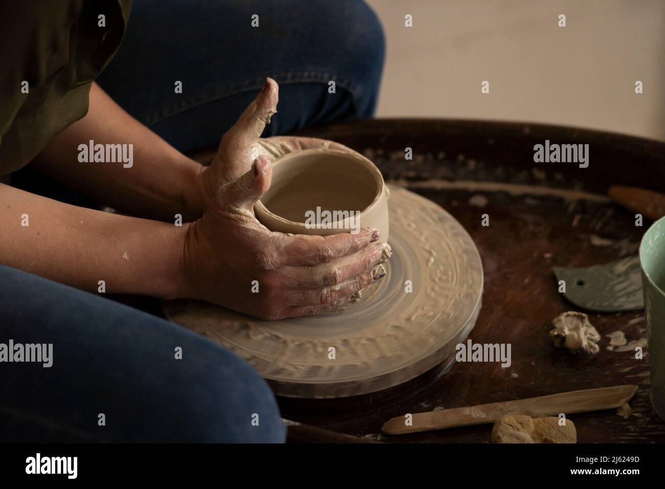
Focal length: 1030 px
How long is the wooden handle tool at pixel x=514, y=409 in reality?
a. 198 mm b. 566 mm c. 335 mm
a.
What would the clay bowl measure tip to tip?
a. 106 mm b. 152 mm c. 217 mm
a.
